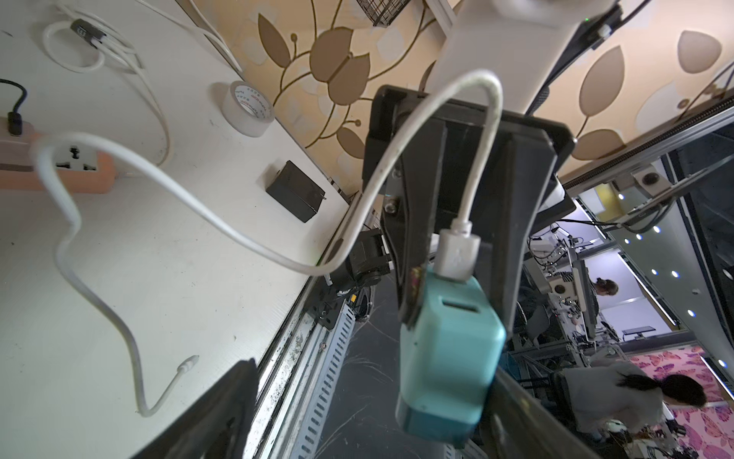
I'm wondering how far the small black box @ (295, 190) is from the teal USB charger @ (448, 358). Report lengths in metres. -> Around 0.466 m.
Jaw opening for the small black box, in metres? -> The small black box: about 0.100 m.
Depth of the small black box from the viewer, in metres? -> Somewhere near 0.502 m.
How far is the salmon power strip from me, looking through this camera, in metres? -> Looks like 0.271 m.
